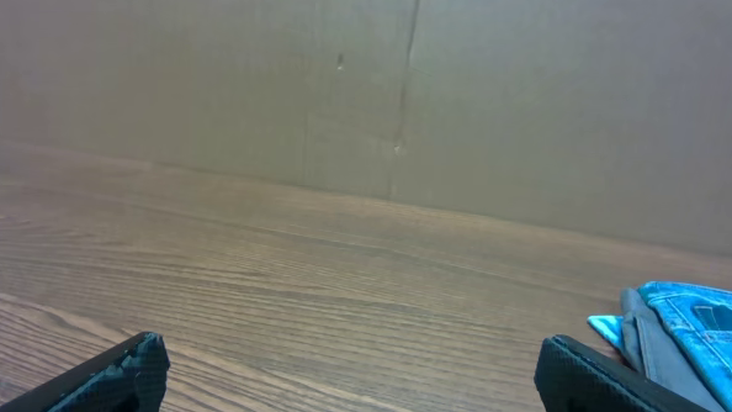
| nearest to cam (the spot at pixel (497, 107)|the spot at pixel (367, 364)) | The spot at pixel (367, 364). |
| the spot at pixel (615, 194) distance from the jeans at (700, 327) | 28.6cm. |
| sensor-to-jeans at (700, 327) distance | 33.1cm. |
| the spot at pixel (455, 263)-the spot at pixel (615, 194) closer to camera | The spot at pixel (455, 263). |
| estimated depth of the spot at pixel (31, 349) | 31.5cm. |
